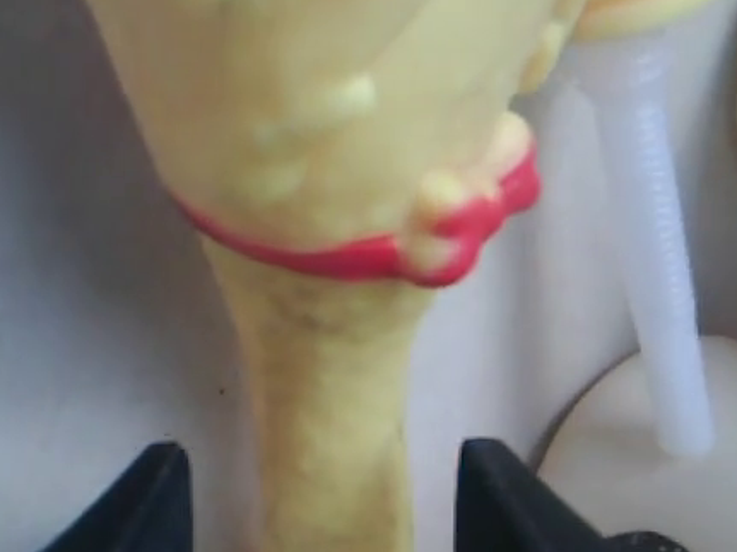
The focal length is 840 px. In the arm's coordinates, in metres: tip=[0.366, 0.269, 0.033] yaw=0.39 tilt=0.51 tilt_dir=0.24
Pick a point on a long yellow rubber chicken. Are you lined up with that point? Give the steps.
Long yellow rubber chicken: pixel (322, 60)
Going straight down, the gripper lands at: (279, 448)
Error right in the picture ≈ -0.009 m, ignoring height (the point only appears right of the landing spot because of the viewpoint)
Error up in the picture ≈ 0.065 m
Picture right, in the arm's axes = (cos(yaw), sin(yaw)) = (cos(0.39), sin(0.39)) = (0.925, 0.380)
Picture up, in the arm's axes = (-sin(yaw), cos(yaw)) = (-0.380, 0.925)
Move = error right × picture right + error up × picture up = -0.009 × (0.925, 0.380) + 0.065 × (-0.380, 0.925) = (-0.033, 0.057) m
Goal = tip + move = (0.366, 0.269) + (-0.033, 0.057) = (0.333, 0.326) m
Length of the move = √((-0.033)² + 0.057²) = 0.066 m
Lined up (within 0.02 m)? 0.066 ≥ 0.02, so no
